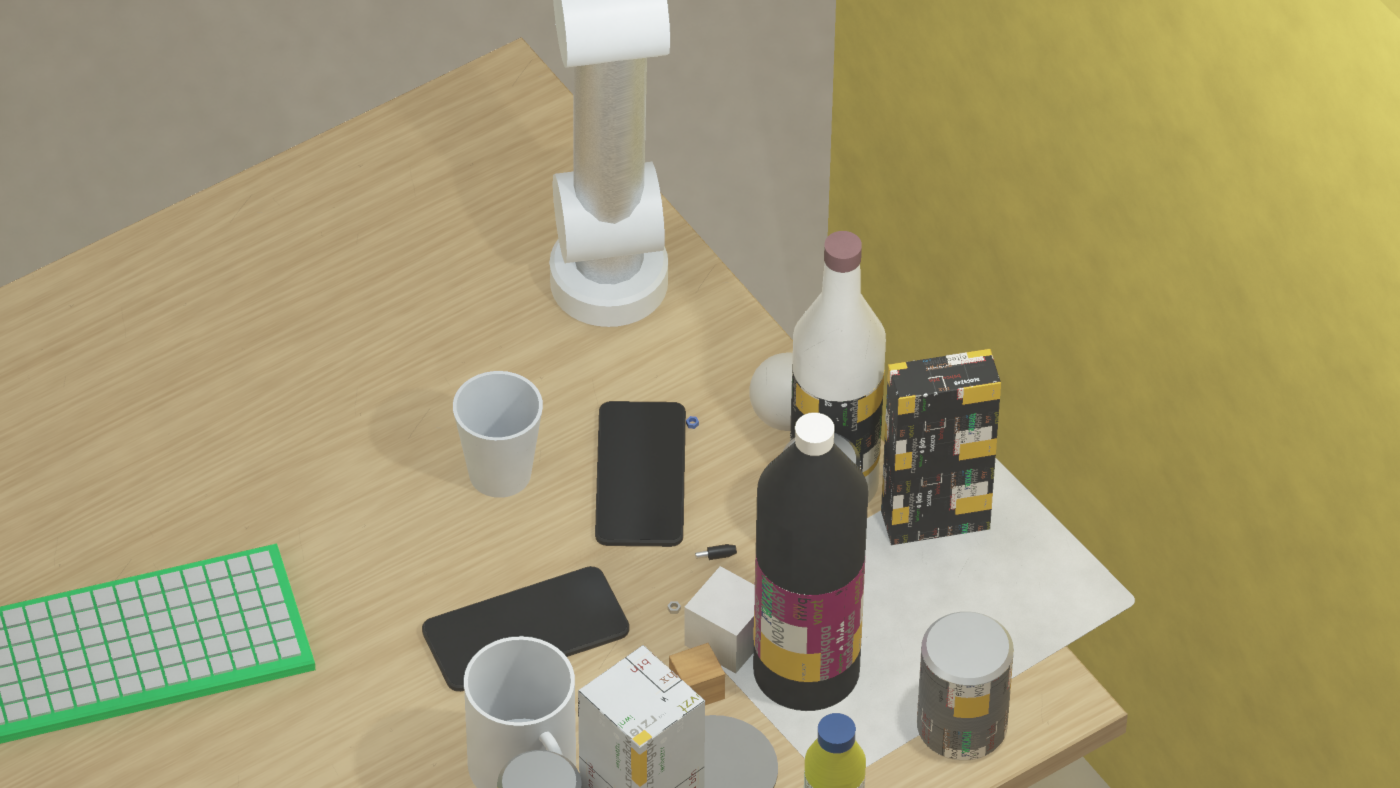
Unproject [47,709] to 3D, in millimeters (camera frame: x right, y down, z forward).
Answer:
(-530, 256, 4486)

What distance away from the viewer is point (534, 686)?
4.463 metres

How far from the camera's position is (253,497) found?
4.650 m

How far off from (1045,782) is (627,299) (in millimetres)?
996

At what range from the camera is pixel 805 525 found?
14.201 ft

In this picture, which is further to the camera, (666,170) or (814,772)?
(666,170)

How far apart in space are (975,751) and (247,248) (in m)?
0.828

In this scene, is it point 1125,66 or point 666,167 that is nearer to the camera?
point 1125,66

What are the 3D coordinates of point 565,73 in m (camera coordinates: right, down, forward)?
(-0.149, -0.356, 6.141)

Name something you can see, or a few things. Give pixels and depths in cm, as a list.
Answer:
- plug [717, 552]: 460.2 cm
- cube [722, 618]: 450.5 cm

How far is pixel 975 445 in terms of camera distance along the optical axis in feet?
14.892

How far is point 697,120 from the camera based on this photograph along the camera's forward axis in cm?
609.7

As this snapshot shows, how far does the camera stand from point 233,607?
179.28 inches

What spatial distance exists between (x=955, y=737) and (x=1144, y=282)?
2.183 ft

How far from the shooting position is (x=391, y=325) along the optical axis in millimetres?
4772

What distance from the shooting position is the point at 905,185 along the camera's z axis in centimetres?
530.9

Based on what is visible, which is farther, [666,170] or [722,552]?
[666,170]

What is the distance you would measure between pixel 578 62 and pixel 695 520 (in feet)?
1.358
